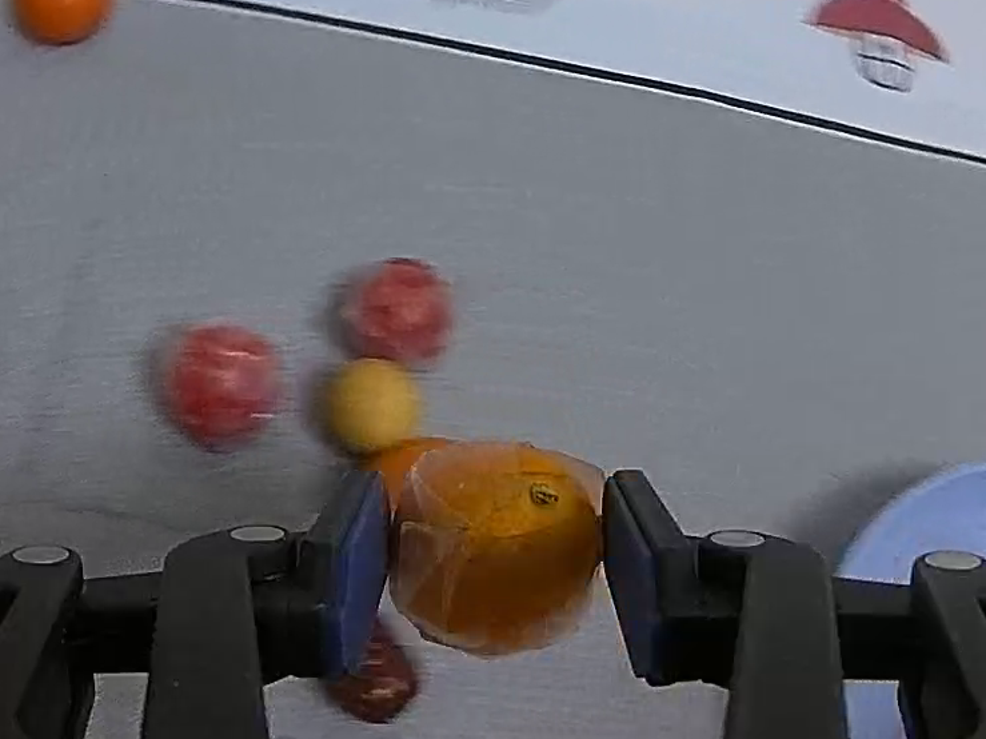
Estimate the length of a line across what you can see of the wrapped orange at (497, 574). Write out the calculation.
Physical span: about 3.4 cm
Edges: (496, 655), (499, 442)
Apparent span = sqrt((499 - 496)^2 + (655 - 442)^2) = 213 px
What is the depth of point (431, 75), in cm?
36.7
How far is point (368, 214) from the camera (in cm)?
32.1
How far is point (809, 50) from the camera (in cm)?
43.4
